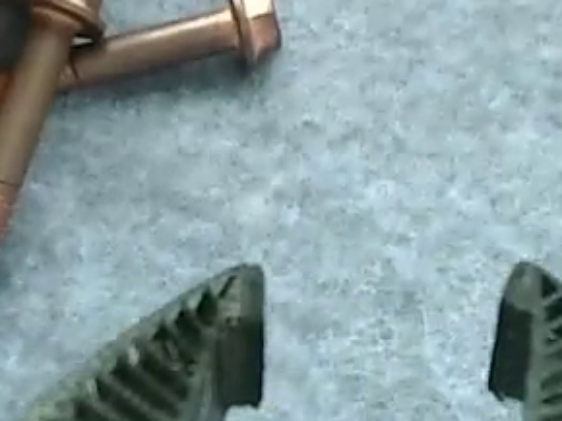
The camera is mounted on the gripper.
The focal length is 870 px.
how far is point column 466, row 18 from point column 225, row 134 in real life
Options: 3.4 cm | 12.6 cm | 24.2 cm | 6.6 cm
6.6 cm
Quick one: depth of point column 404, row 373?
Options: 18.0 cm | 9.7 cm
18.0 cm
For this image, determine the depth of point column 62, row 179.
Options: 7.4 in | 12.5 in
7.4 in
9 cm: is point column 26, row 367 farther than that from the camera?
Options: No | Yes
Yes
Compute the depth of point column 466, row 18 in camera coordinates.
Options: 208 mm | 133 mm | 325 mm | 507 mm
208 mm
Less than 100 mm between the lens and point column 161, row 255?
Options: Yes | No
No
